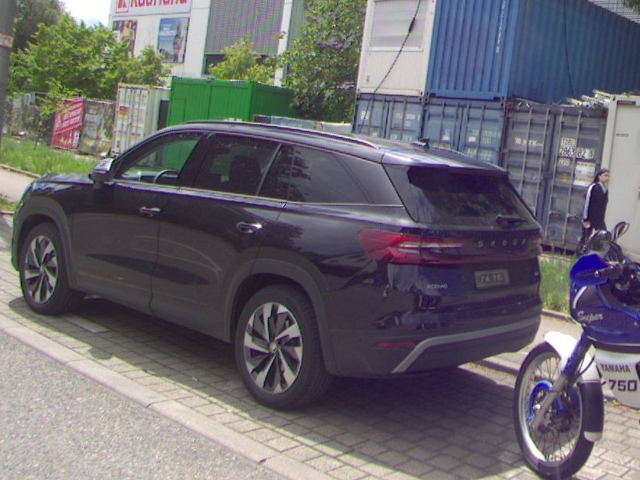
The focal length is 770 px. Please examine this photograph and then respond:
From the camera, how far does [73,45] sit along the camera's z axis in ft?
138

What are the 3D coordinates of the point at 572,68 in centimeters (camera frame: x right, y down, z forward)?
(550, -362, 1612)

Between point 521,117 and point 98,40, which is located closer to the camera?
point 521,117

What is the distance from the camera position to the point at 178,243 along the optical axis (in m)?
5.46

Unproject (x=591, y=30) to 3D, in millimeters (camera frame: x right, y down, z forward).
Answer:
(6035, -4498, 16305)

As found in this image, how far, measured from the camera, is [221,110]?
24.1 meters

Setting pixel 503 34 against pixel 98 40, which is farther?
pixel 98 40

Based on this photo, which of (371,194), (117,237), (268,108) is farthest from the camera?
(268,108)

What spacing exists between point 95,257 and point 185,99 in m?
20.1

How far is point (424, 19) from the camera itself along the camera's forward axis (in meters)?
17.1

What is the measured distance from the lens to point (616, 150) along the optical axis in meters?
12.9

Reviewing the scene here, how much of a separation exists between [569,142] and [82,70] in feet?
108

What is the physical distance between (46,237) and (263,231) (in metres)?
2.54

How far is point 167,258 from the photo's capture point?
5.55 metres

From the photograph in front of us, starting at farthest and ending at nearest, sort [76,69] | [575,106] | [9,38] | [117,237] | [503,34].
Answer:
[76,69] → [503,34] → [575,106] → [9,38] → [117,237]

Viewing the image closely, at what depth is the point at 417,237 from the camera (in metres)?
4.28

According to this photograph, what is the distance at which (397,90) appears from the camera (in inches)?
698

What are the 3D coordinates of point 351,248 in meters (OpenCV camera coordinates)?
(0.19, 0.04, 4.50)

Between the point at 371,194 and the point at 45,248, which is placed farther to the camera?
the point at 45,248

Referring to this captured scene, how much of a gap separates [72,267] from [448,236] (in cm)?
332

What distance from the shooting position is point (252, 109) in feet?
74.7

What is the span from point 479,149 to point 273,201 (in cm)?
1128

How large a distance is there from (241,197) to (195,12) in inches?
1667
